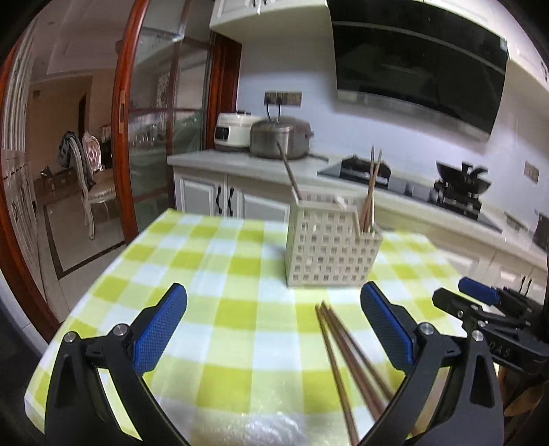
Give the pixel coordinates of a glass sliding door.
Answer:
[154, 137]

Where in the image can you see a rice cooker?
(279, 139)

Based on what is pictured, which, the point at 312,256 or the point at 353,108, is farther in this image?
the point at 353,108

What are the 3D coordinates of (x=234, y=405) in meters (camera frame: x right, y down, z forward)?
(-0.041, 0.186, 0.159)

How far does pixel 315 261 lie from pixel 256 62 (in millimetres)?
1448

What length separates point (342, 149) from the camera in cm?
113.6

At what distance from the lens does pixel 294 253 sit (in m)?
0.309

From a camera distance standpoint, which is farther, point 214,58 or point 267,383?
point 214,58

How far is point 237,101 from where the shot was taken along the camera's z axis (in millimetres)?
1315

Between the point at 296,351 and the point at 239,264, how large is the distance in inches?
7.90

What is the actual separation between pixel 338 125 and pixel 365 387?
122.5 centimetres

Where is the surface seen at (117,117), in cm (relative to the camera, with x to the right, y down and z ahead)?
(-75.9, -53.0, 71.9)

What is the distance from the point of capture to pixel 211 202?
3.141ft

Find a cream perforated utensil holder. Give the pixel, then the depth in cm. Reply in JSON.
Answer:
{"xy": [329, 242], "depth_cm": 30.2}

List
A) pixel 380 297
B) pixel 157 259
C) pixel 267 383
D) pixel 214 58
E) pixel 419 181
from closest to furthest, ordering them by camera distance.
1. pixel 380 297
2. pixel 267 383
3. pixel 157 259
4. pixel 419 181
5. pixel 214 58

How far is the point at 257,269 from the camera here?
37.8cm

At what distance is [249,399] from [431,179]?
4.188 ft

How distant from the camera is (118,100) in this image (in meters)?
0.681

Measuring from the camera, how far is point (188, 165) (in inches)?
36.28

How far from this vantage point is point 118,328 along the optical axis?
0.064m

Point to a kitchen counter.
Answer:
(240, 161)
